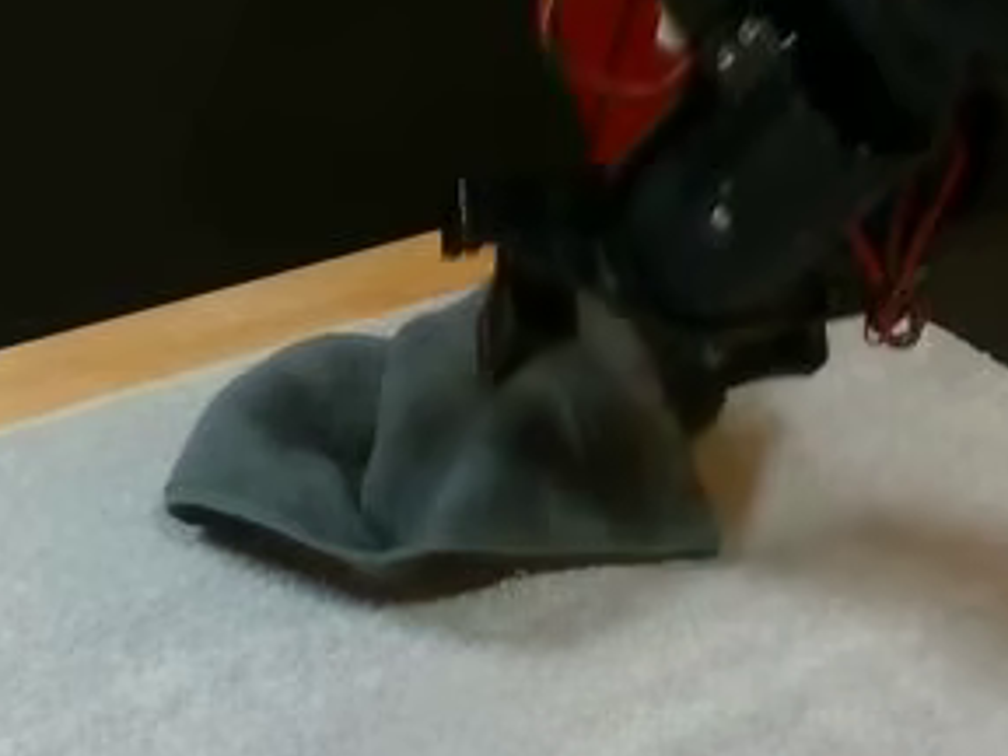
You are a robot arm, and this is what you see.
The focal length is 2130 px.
**Question:** What is the length of the cloth located at <358, 456> at its widest or tallest, whichever is longer? Tell me briefly.
**Answer:** Approximately 17.2 cm.

**Question:** How far off is the cloth located at <358, 456> from whoever took this picture? Tell me briefly.
**Answer:** Roughly 73.0 cm from the viewpoint.

